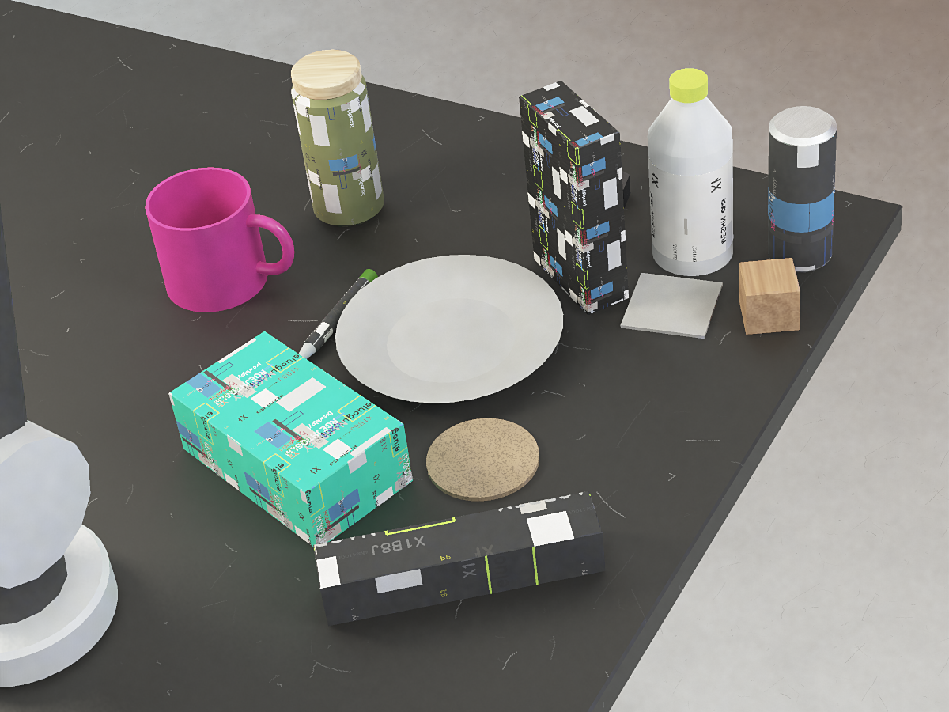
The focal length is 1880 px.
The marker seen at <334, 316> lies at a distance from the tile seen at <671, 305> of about 0.3 m.
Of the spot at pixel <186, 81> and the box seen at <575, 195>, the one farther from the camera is the spot at pixel <186, 81>.
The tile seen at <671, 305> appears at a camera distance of 1.5 m.
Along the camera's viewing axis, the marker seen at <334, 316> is 1.5 m out.
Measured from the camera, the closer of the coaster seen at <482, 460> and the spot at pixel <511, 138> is the coaster seen at <482, 460>.
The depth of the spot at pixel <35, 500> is 1.2 m.
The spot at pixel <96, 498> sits 1.4 m from the camera.
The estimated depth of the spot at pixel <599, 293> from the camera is 1.5 m.
